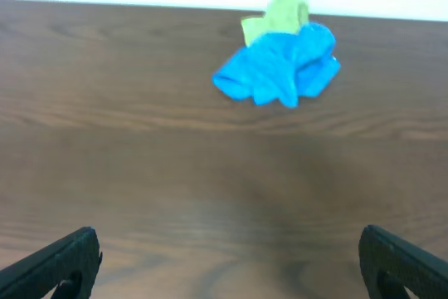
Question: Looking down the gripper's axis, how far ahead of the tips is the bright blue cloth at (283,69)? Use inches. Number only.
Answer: 13.8

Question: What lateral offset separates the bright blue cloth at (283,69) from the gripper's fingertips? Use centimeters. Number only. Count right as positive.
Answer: 8.6

